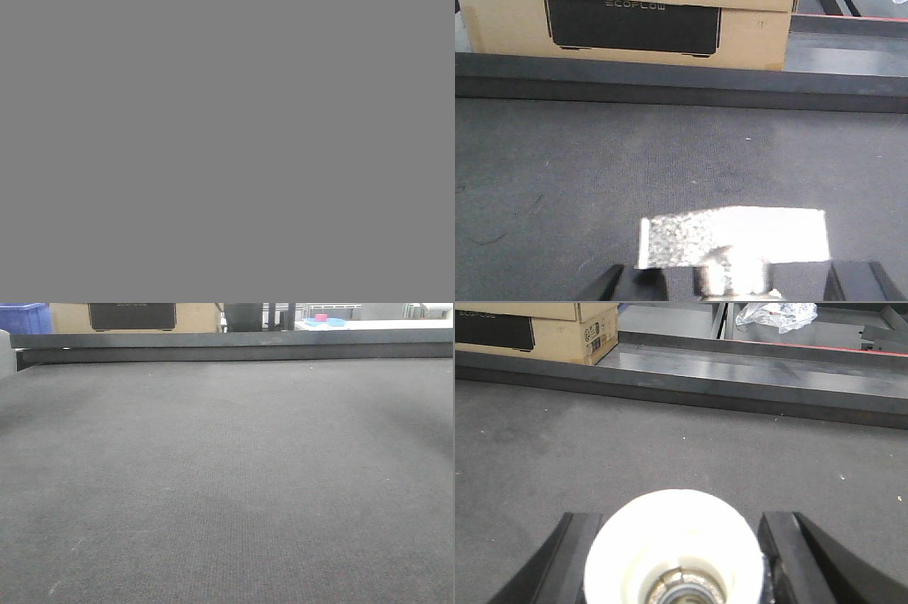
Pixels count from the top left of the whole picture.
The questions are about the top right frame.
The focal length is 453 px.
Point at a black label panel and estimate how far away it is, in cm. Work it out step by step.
Location: (629, 4)
Endpoints: (547, 20), (718, 32)
Apparent size = sqrt((718 - 547)^2 + (32 - 20)^2) = 171 px
Actual size: about 25.0 cm
Depth = focal length * actual size / apparent size = 453 * 25.0 / 171 = 66.2 cm
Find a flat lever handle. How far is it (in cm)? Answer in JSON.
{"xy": [732, 229], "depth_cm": 10.5}
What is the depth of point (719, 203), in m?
0.61
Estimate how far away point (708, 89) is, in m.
0.76
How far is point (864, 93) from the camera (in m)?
0.79
